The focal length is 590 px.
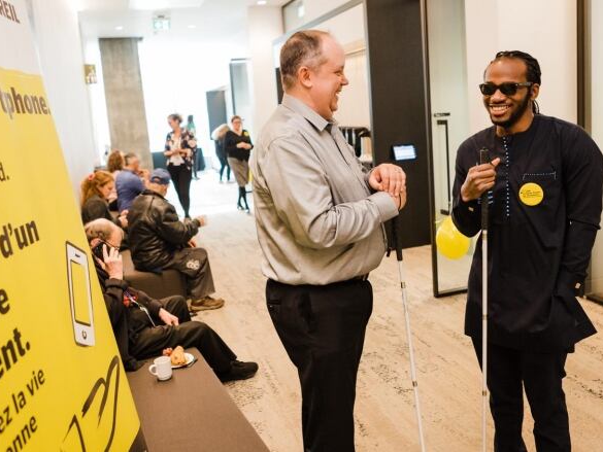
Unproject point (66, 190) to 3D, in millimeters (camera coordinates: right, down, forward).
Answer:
(-547, -82, 1387)

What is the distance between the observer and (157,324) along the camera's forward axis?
3.63m

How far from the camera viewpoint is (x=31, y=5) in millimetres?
4291

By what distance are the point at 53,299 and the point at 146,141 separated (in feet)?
43.2

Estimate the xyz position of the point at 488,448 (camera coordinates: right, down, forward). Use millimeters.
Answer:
(854, 1019, 2702)

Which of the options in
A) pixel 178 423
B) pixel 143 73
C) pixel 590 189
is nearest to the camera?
pixel 590 189

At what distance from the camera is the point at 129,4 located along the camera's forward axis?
373 inches

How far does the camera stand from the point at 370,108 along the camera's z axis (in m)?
6.26

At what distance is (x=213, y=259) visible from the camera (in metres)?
7.06

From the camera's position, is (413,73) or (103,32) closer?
(413,73)

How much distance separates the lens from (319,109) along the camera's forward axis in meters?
1.92

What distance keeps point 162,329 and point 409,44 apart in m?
4.23

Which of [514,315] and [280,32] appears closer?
[514,315]

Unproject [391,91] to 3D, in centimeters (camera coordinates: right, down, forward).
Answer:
(95, -142, 624)

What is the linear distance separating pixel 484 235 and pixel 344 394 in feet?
2.40

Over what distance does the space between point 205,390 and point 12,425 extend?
1816 millimetres

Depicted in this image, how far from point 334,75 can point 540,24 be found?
2908 mm

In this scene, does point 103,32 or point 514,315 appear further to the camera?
point 103,32

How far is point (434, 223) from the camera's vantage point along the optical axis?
15.5 feet

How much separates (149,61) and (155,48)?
326 cm

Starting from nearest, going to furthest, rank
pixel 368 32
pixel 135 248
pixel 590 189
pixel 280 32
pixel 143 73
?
pixel 590 189 < pixel 135 248 < pixel 368 32 < pixel 280 32 < pixel 143 73

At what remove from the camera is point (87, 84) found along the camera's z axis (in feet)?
34.1

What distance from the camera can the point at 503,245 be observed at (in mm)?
2087
